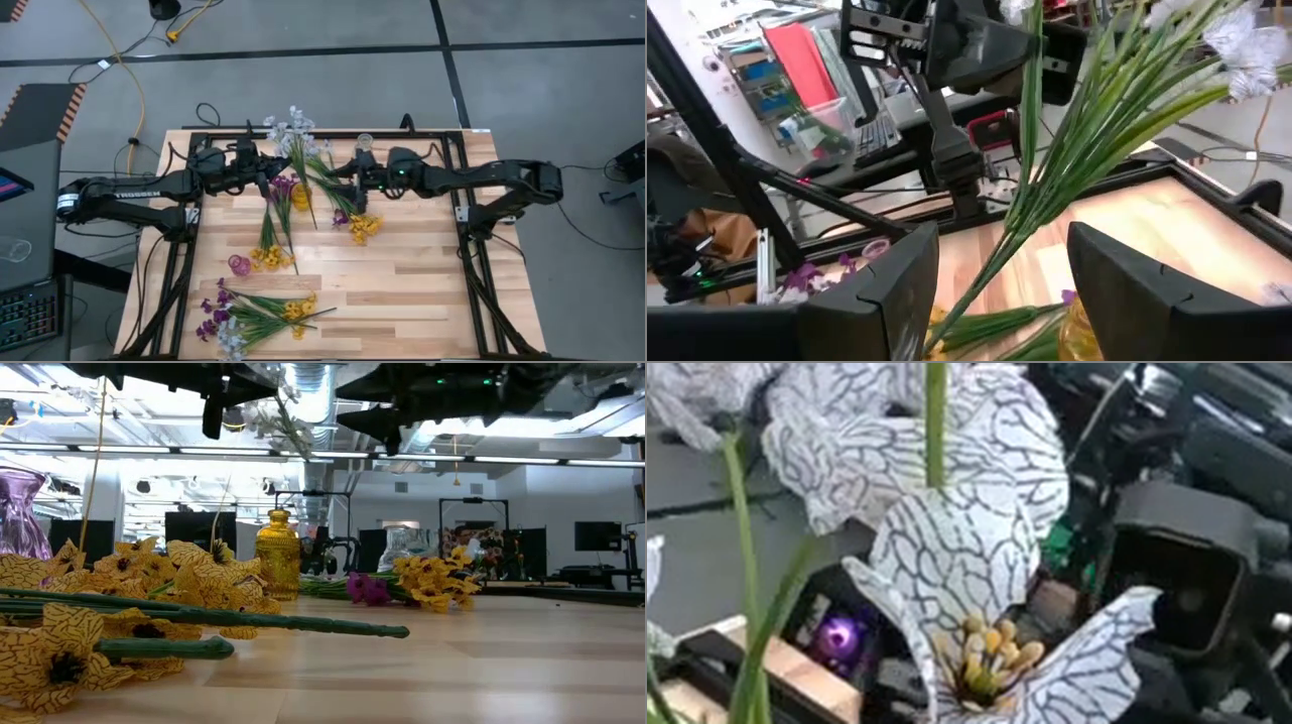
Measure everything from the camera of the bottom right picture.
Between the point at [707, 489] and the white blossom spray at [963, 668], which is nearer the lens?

The white blossom spray at [963, 668].

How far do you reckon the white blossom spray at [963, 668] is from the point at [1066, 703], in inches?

0.5 inches.

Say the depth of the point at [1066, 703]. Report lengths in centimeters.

8.9 centimeters.

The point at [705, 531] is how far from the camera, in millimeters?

3283 millimeters.

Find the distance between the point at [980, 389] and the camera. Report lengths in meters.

0.107 meters.

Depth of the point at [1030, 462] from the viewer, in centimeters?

10.4 centimeters.

